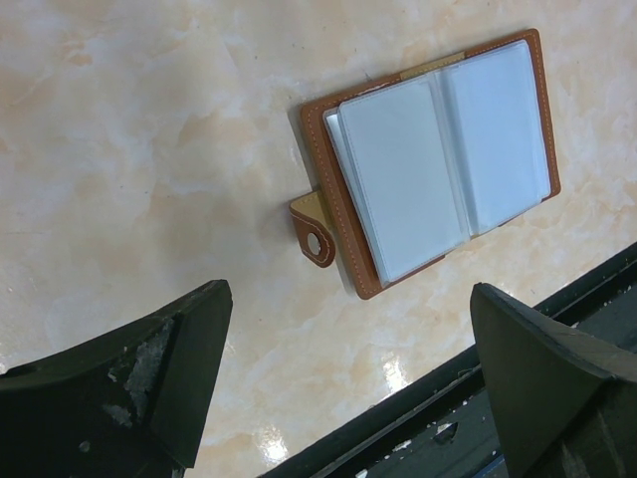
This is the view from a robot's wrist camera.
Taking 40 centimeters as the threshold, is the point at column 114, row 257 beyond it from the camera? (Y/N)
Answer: N
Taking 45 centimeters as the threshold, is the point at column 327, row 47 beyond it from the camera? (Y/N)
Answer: N
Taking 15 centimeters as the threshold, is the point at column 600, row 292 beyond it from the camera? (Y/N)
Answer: Y
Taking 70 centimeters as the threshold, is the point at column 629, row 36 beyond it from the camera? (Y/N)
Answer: N
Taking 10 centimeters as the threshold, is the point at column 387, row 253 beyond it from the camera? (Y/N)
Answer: Y
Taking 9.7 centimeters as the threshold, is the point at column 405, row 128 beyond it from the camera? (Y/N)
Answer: Y
